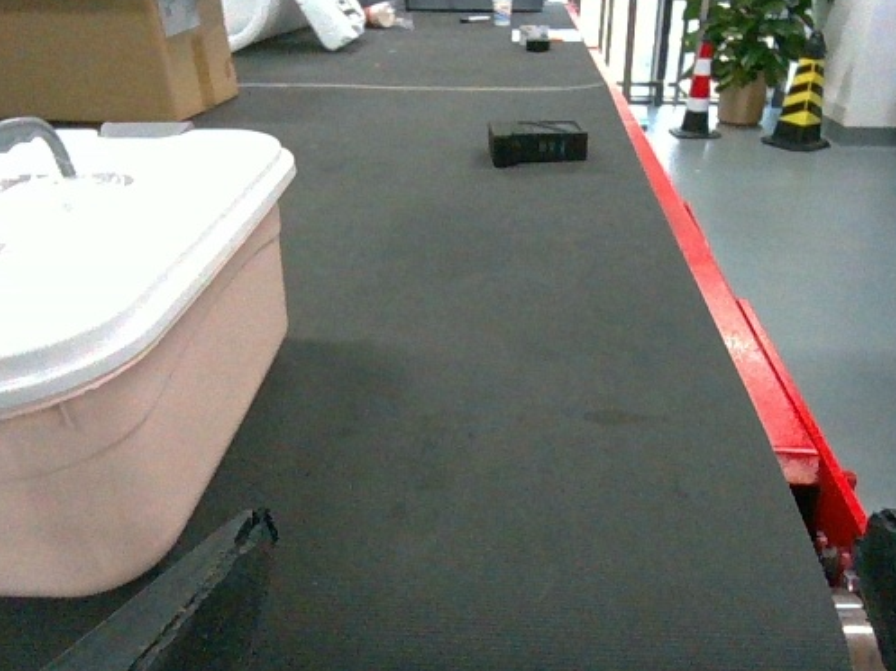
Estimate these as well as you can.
From the fingertips, how far forward (along the gripper axis) is the lid seen at (80, 269)? I need it in centimeters. Return JSON.

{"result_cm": 22.1}

